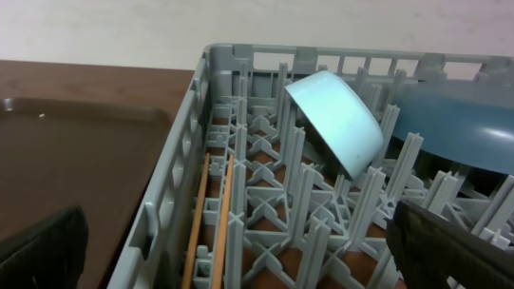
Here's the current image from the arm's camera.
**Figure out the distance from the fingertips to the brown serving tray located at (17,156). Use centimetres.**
38.3 centimetres

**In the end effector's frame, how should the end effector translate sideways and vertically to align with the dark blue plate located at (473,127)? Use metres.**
Right 0.211 metres, down 0.050 metres

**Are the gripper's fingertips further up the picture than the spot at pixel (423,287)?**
Yes

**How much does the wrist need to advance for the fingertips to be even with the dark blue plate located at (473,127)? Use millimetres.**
170 millimetres

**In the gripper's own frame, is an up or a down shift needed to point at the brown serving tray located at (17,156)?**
Down

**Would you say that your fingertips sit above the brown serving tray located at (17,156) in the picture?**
No

